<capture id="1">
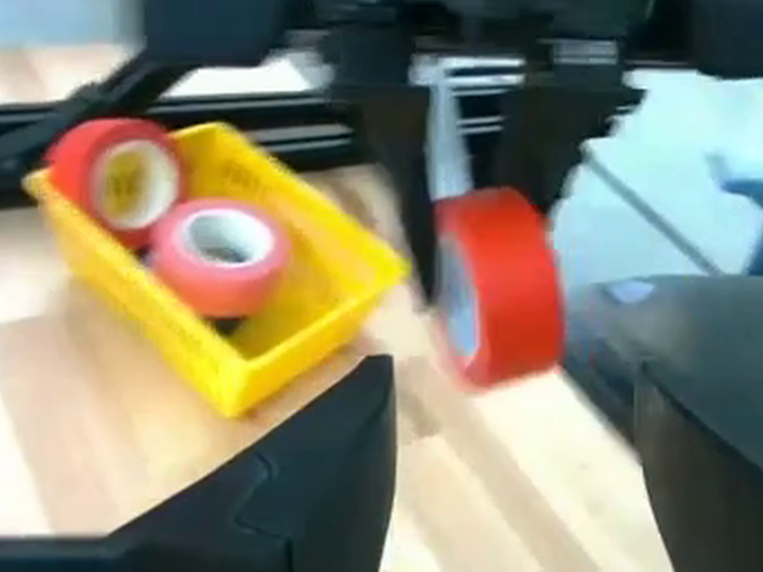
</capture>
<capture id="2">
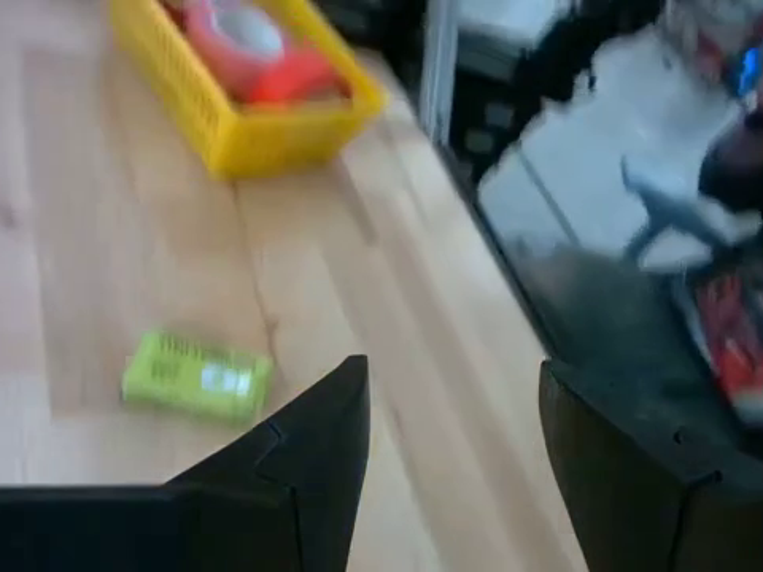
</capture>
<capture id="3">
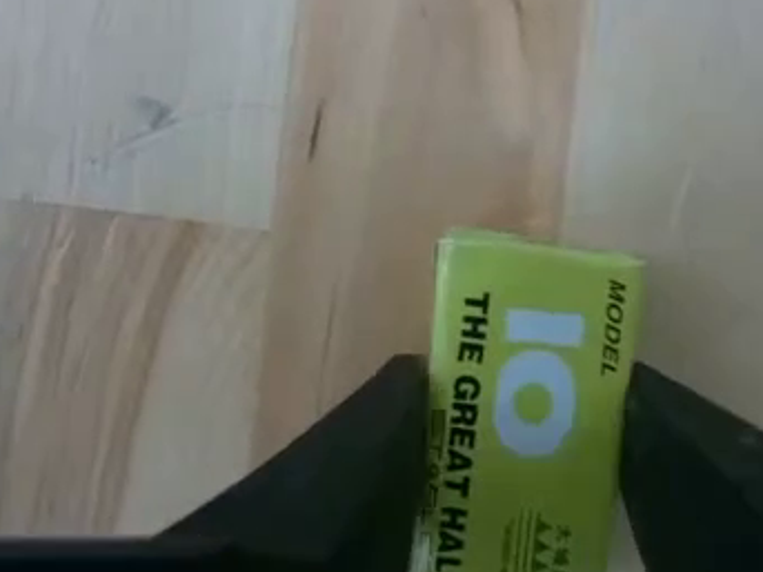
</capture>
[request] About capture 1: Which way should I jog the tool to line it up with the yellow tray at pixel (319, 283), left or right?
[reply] left
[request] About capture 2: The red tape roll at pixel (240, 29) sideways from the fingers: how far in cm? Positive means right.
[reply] -10.5
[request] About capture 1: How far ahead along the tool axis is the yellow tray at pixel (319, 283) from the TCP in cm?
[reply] 25.0
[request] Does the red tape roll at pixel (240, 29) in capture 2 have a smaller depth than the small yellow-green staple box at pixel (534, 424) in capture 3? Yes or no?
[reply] No
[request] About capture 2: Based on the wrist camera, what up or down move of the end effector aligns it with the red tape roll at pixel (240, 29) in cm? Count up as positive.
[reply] +9.5
